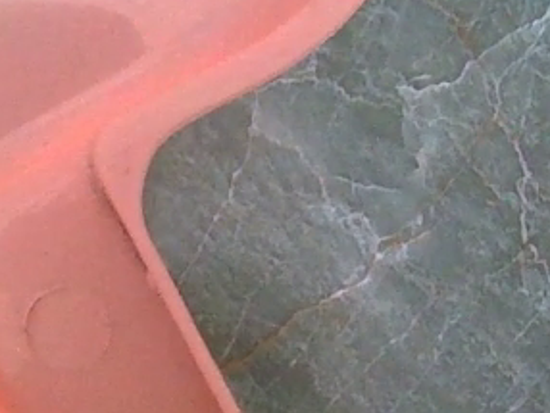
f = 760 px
front-most of the point at 145,348, the point at 124,10 ... The point at 145,348
front-most of the point at 35,133, the point at 68,223 ... The point at 68,223
front-most of the point at 341,246, the point at 102,200 ... The point at 102,200
distance the point at 124,10 to the point at 145,348 ... 2 in
3D dist the point at 102,200 to the point at 35,133 ... 1 in
measured depth of the point at 249,252 ... 5 in
